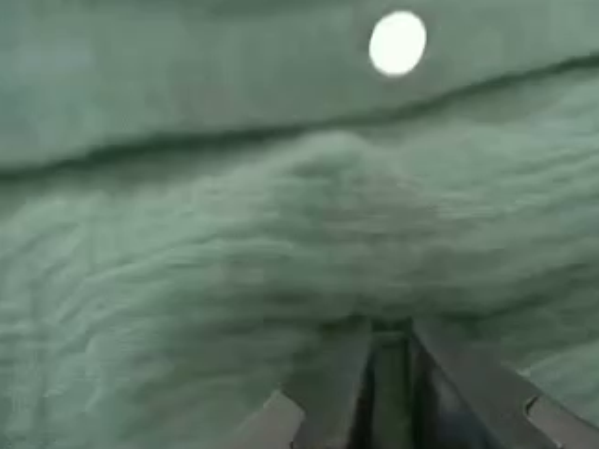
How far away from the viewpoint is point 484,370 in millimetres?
80

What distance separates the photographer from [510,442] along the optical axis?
61 millimetres

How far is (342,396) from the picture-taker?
7.3cm

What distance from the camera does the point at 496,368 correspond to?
3.16 inches

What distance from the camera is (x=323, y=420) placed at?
66 millimetres

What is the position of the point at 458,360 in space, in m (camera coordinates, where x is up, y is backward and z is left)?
(-0.019, -0.084, -0.023)

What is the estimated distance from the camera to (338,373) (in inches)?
3.14

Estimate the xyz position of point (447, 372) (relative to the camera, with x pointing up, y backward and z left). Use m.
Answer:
(-0.020, -0.081, -0.020)

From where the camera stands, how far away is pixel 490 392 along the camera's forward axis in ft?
0.239

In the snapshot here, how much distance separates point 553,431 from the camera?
6.3 centimetres
